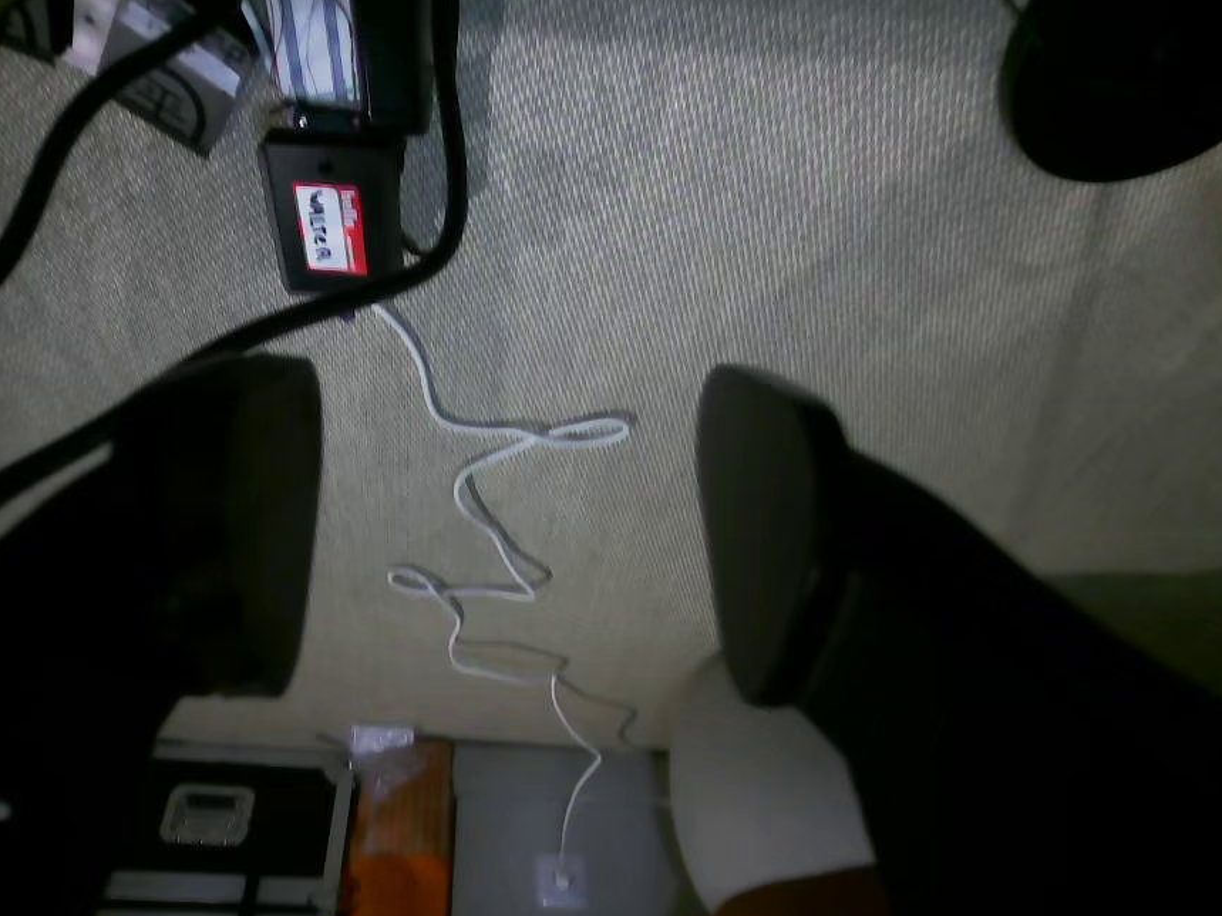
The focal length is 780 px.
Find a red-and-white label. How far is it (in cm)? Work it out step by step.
Location: (330, 221)
Endpoints: (325, 183), (336, 272)
Apparent size = √((336 - 325)² + (272 - 183)²) = 90 px
True size ≈ 6.7 cm
Distance from the camera = focal length × true size / apparent size = 780 × 6.7 / 90 = 58.1 cm
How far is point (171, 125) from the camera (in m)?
0.597
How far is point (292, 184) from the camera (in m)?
0.565
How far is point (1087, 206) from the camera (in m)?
0.657
